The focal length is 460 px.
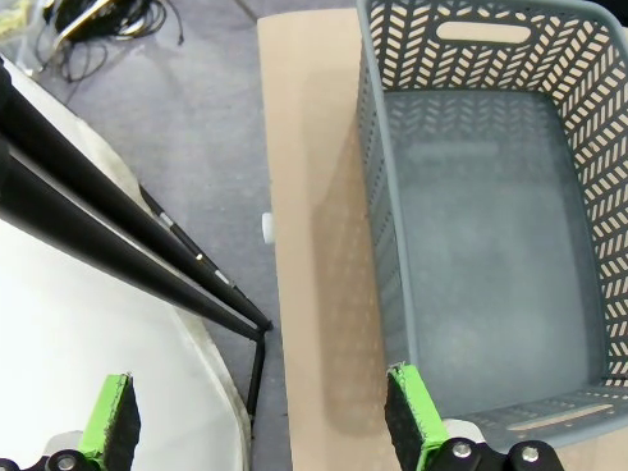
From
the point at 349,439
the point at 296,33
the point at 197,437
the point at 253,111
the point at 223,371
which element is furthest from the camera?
the point at 253,111

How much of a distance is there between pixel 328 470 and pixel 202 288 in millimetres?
277

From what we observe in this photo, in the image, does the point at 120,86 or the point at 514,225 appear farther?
the point at 120,86

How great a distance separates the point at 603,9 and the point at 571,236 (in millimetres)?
201

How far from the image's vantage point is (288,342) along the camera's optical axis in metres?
0.350

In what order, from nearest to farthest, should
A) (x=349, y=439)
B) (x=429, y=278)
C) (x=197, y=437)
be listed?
(x=349, y=439)
(x=429, y=278)
(x=197, y=437)

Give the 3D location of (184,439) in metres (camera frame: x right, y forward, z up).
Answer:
(-0.243, 0.805, -0.389)

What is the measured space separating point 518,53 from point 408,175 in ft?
0.490

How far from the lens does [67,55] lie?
4.838 feet

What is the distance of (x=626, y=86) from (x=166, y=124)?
1316 millimetres

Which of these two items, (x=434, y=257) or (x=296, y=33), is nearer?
(x=434, y=257)

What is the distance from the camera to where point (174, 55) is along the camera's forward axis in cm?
146.0

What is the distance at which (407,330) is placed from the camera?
0.764ft

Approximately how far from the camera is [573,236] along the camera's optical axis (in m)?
0.375

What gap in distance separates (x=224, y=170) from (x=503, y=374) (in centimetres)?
112.2

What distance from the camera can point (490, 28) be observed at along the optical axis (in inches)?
13.65

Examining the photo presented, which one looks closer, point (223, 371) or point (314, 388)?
point (314, 388)

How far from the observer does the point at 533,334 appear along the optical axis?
0.351 meters

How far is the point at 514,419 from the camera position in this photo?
284mm

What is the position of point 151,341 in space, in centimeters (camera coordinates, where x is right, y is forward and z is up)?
(-33.2, 89.9, -21.6)

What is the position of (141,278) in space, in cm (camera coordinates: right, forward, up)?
(-12.4, 32.0, -3.1)

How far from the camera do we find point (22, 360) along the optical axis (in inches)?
19.11

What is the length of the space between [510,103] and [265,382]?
100.0cm
